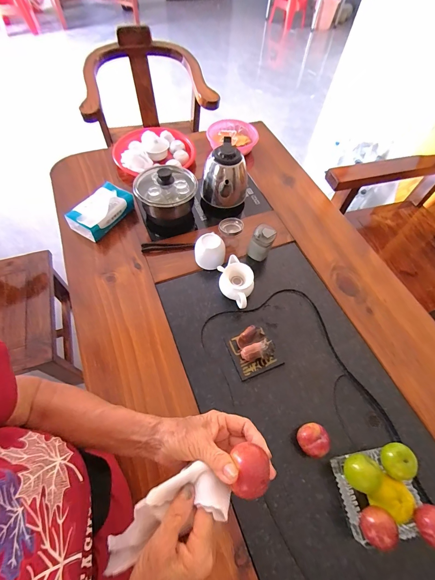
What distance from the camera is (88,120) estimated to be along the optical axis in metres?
1.248

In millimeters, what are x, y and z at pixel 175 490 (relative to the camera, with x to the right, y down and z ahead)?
(-42, 205, 278)

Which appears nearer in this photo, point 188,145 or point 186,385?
point 186,385

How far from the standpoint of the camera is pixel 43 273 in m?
1.065

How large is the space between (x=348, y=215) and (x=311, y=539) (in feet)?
4.058

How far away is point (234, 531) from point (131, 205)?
753mm

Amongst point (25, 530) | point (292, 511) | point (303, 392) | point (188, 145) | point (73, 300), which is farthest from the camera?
point (188, 145)

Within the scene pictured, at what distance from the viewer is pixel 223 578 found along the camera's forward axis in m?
0.408

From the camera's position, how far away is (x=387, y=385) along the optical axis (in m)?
0.576

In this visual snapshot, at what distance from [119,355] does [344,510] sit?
497 mm

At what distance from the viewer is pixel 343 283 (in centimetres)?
69.4

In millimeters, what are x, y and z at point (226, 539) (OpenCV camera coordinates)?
(14, 392, 428)

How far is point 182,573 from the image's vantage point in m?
0.234

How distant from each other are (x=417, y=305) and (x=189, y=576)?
2.388 feet

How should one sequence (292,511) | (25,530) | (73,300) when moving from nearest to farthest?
1. (25,530)
2. (292,511)
3. (73,300)

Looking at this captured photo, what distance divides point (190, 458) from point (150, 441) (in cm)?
5.5

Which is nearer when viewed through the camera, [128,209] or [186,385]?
[186,385]

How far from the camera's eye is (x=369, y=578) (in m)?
0.422

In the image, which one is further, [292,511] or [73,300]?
[73,300]

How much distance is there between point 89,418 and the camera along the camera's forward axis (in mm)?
333

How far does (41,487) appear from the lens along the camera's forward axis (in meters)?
0.247

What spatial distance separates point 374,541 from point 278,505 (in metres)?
0.141

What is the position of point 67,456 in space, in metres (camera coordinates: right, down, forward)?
(-0.162, 0.181, 0.295)
